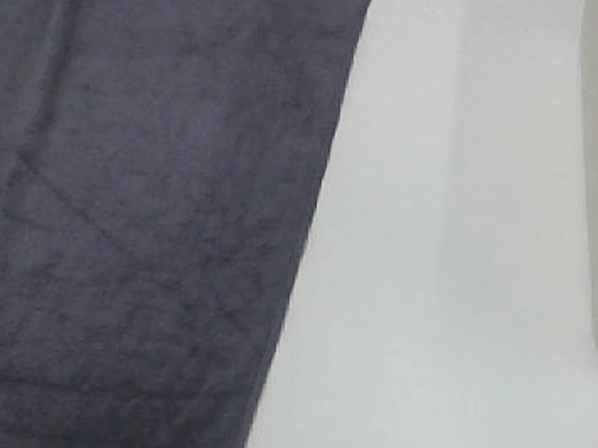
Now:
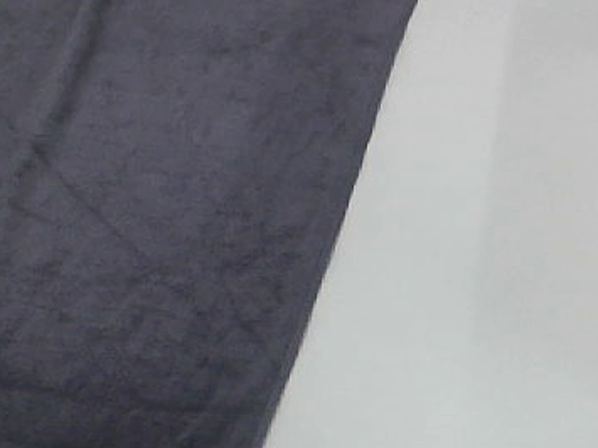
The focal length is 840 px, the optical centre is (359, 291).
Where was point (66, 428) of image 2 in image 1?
[73, 419]
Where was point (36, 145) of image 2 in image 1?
[22, 153]
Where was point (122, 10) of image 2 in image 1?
[93, 13]
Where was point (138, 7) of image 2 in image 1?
[109, 9]
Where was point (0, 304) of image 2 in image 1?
[3, 307]
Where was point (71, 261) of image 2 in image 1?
[65, 264]
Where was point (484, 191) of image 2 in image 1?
[443, 176]
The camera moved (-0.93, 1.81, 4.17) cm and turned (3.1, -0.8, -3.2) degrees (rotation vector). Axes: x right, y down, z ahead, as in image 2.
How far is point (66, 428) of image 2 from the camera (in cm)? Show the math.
Match in image 1: (73, 419)
Lens distortion: small
Without the rotation = (73, 419) rotated by (-3.1, 0.8, 3.2) degrees = (75, 449)
Disparity in y = 449 - 428 = 21 px
Pixels from centre = 449 - 291 = 158 px
Depth = (focal length · move down - pixels from centre · move ahead) / disparity = (840 · 1.81 - 158 · 4.17) / 21 = (1520.4 - 658.86) / 21 = 861.54 / 21 = 41.0 cm
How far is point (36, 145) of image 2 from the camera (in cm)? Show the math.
Match in image 1: (22, 153)
Lens distortion: small
Without the rotation = (22, 153) rotated by (-3.1, 0.8, 3.2) degrees = (45, 182)
Disparity in y = 182 - 145 = 37 px
Pixels from centre = 182 - 291 = -109 px
Depth = (focal length · move down - pixels from centre · move ahead) / disparity = (840 · 1.81 - (-109) · 4.17) / 37 = (1520.4 - (-454.53)) / 37 = 1974.93 / 37 = 53.4 cm
